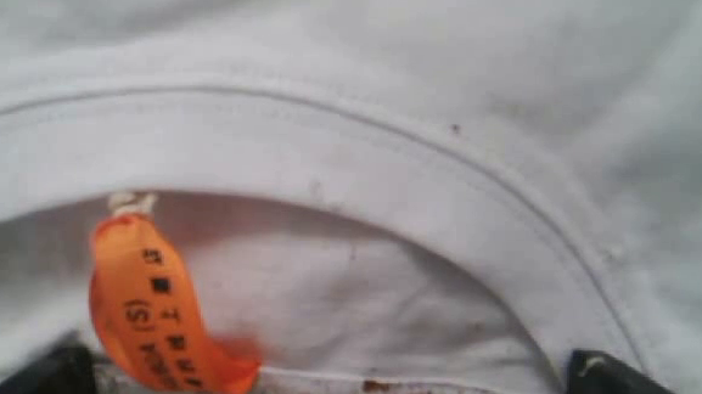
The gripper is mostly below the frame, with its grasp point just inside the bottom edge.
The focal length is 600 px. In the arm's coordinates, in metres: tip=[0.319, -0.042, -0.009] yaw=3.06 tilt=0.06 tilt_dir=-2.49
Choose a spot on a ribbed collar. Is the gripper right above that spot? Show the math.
Ribbed collar: pixel (342, 152)
Going straight down, the gripper lands at: (335, 393)
Gap right in the image ≈ 0.001 m
Gap up in the image ≈ 0.048 m
Image right, in the arm's axes = (cos(yaw), sin(yaw)) = (cos(3.06), sin(3.06)) = (-0.997, 0.082)
Image up, in the arm's axes = (-sin(yaw), cos(yaw)) = (-0.082, -0.997)
Move = gap right × image right + gap up × image up = 0.001 × (-0.997, 0.082) + 0.048 × (-0.082, -0.997) = (-0.005, -0.048) m
Goal = tip + move = (0.319, -0.042) + (-0.005, -0.048) = (0.314, -0.090) m
Distance to move = √((-0.005)² + (-0.048)²) = 0.048 m
Lined up (within 0.02 m)? 0.048 ≥ 0.02, so no
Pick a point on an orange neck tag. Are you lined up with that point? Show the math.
Orange neck tag: pixel (147, 309)
Going straight down, the gripper lands at: (335, 393)
Gap right in the image ≈ -0.030 m
Gap up in the image ≈ 0.027 m
Image right, in the arm's axes = (cos(yaw), sin(yaw)) = (cos(3.06), sin(3.06)) = (-0.997, 0.082)
Image up, in the arm's axes = (-sin(yaw), cos(yaw)) = (-0.082, -0.997)
Move = gap right × image right + gap up × image up = -0.030 × (-0.997, 0.082) + 0.027 × (-0.082, -0.997) = (0.028, -0.029) m
Goal = tip + move = (0.319, -0.042) + (0.028, -0.029) = (0.347, -0.071) m
Distance to move = √(0.028² + (-0.029)²) = 0.040 m
Lined up (within 0.02 m)? 0.040 ≥ 0.02, so no
